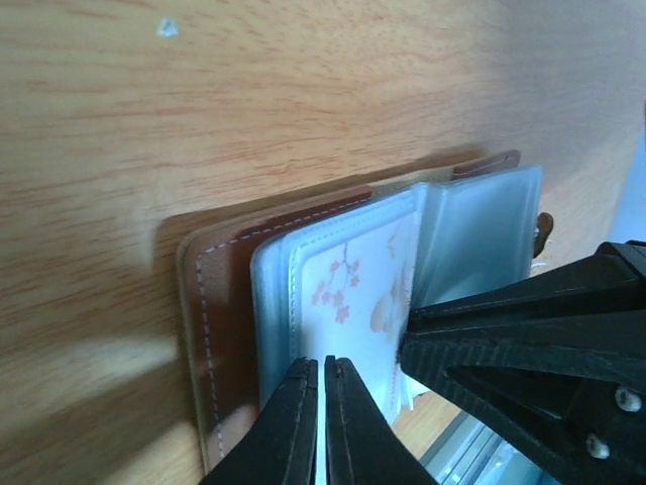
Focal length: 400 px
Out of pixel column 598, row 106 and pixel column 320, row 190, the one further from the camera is pixel column 598, row 106.
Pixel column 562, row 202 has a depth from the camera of 299 mm.
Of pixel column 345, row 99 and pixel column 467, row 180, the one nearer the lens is pixel column 345, row 99.
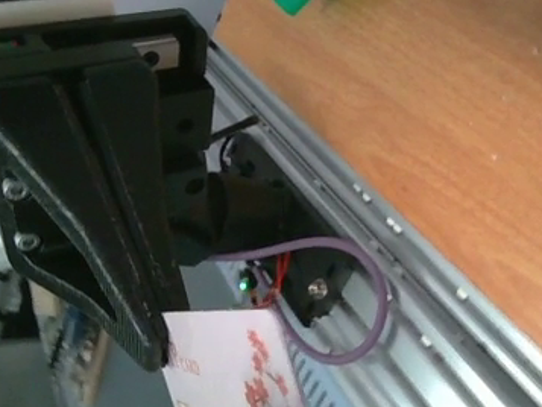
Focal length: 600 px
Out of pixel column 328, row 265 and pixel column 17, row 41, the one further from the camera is pixel column 328, row 265.
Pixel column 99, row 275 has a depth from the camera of 146 mm.
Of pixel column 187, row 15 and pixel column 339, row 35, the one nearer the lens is pixel column 187, row 15.
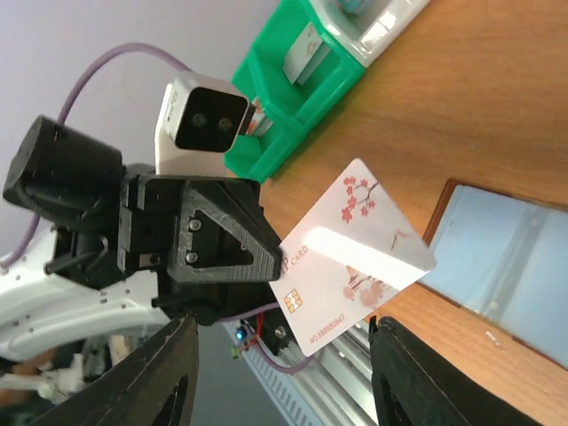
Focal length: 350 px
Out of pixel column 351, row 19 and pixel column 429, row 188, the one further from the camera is pixel column 351, row 19.
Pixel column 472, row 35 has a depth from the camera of 336 mm.
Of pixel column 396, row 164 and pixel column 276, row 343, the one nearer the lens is pixel column 396, row 164.
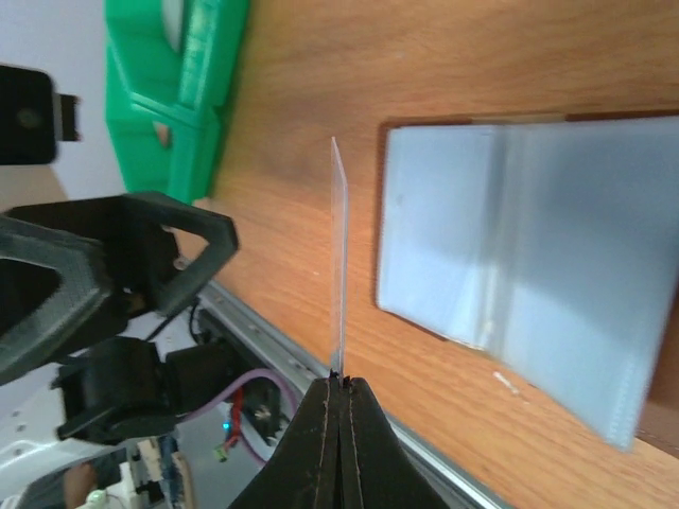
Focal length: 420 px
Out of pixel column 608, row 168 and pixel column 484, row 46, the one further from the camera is pixel column 484, row 46.
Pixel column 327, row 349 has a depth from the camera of 299 mm.
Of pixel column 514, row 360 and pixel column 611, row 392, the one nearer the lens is pixel column 611, row 392.
